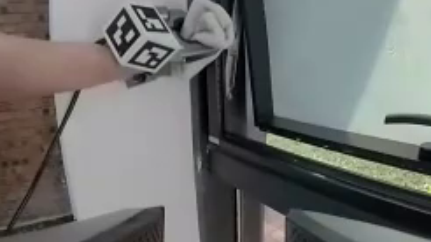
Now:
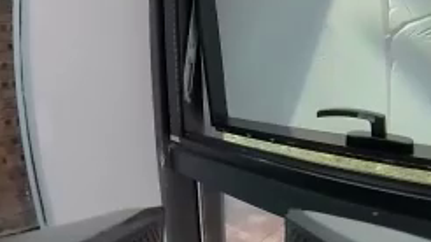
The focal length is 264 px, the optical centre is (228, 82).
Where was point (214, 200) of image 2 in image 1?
[253, 208]
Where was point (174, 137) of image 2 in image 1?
[213, 138]
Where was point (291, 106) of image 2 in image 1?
[351, 108]
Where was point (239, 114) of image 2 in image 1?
[287, 114]
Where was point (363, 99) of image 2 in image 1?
out of view
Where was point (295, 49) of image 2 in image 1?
[357, 41]
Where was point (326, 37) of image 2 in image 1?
[397, 27]
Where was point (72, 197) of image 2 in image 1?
[99, 200]
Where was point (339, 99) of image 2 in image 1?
[413, 103]
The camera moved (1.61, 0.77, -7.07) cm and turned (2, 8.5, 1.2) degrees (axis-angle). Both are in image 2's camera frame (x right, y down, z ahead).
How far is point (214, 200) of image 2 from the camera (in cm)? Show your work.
Same point in image 1: (253, 208)
Lens distortion: too large to triangulate
Estimated depth ~ 66.5 cm
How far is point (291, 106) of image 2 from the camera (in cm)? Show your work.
Same point in image 1: (351, 108)
Lens distortion: too large to triangulate
Estimated depth ~ 51.4 cm
